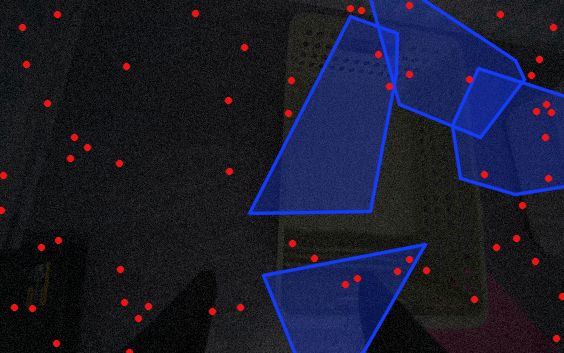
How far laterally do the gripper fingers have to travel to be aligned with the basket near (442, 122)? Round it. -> 21 cm to the right.
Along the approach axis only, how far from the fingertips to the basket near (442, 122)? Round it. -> Looks like 19 cm.
